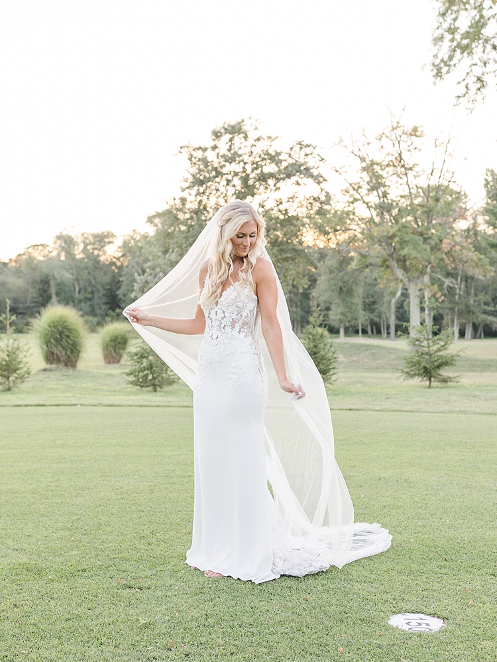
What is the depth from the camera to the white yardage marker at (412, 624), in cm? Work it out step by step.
Edges: (388, 622), (444, 622)
Physical span parallel to the image plane ≈ 25.9 cm
Apparent span = 444 - 388 = 56 px
Focal length ≈ 670 px
Distance from the camera = focal length * physical span / apparent span = 670 * 25.9 / 56 = 309.9 cm
